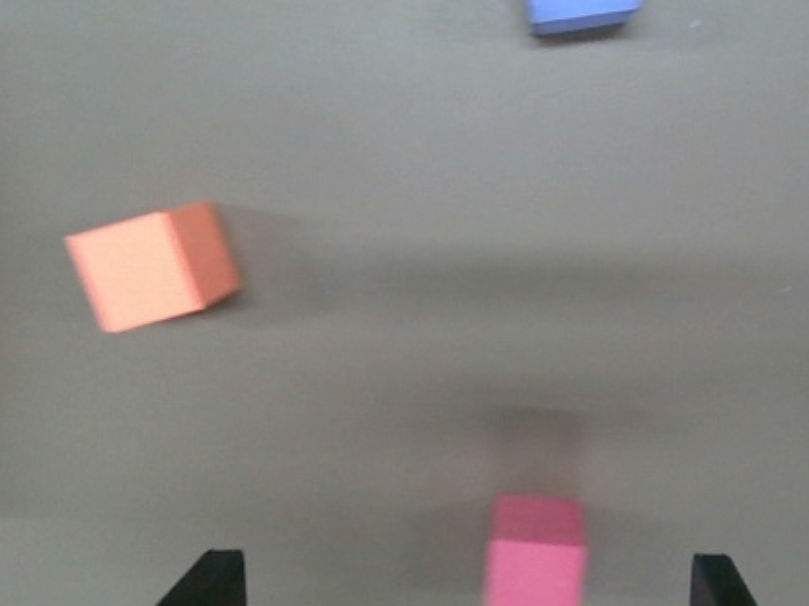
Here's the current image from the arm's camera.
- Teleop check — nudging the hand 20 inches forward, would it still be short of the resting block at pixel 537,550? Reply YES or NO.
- NO.
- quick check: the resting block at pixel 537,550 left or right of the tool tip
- Right.
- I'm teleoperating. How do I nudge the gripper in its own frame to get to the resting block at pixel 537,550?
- Right: 0.8 inches / down: 5.2 inches / forward: 11.8 inches.
